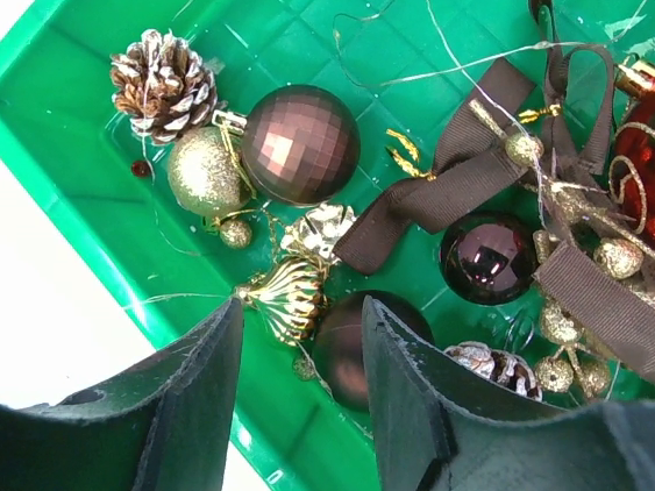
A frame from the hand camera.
Checking: how far is the point at [125, 183] from my camera right now, in cm? Roughly is fine. Just the number.
Answer:
21
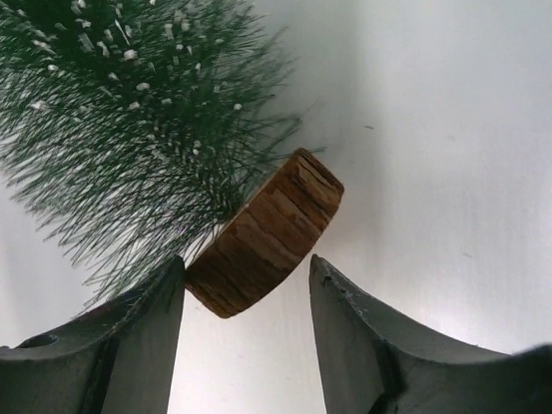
Checking: how far is the point at [330, 170] from my camera right now, in cm? Roughly is fine. Just the number.
Answer:
20
